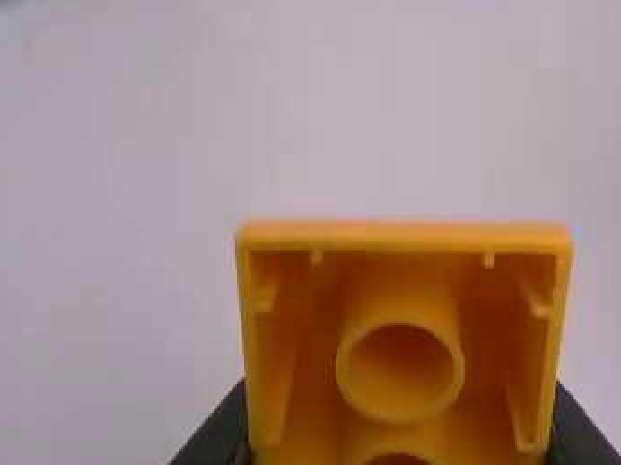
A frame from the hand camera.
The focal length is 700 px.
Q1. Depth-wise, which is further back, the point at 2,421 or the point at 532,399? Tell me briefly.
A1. That would be the point at 2,421.

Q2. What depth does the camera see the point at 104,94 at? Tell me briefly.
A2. It's roughly 35.9 centimetres from the lens.

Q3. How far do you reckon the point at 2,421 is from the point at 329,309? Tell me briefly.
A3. I get 25.9 centimetres.

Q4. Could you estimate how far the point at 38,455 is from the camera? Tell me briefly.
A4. About 29.1 centimetres from the camera.

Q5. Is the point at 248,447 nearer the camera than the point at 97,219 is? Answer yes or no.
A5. yes

